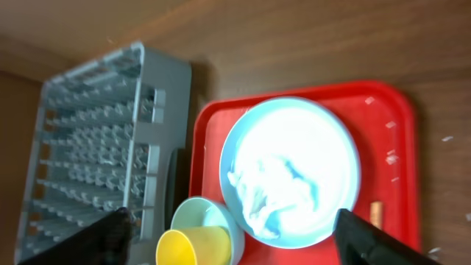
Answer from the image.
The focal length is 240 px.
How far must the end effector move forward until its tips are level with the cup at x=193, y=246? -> 127 mm
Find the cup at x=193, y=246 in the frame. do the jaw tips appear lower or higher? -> higher
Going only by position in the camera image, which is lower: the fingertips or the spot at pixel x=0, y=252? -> the spot at pixel x=0, y=252
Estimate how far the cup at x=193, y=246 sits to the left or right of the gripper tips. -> left by 47 mm
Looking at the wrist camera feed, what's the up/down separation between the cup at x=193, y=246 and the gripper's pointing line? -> down by 169 mm
